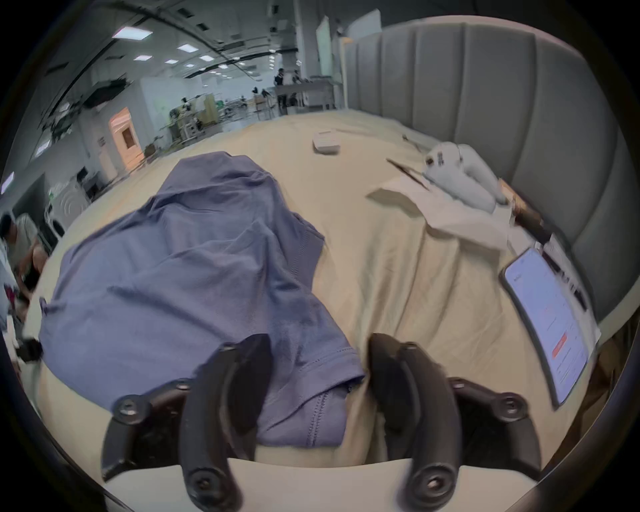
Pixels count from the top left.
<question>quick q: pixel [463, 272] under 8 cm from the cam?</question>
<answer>No.</answer>
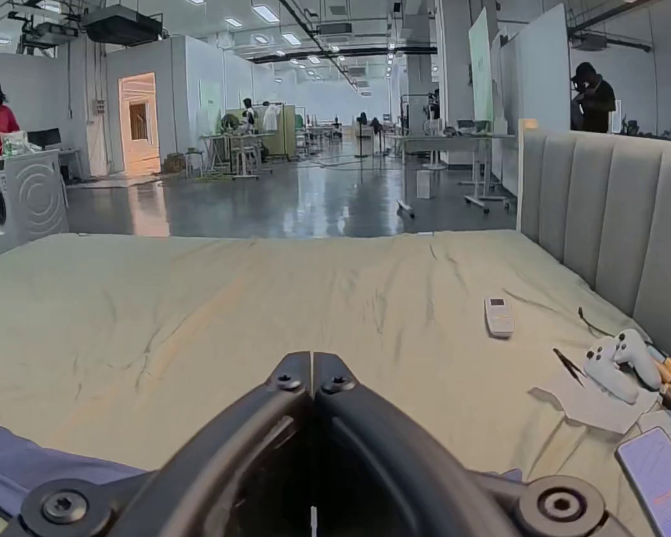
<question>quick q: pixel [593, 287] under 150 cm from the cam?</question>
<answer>Yes.</answer>
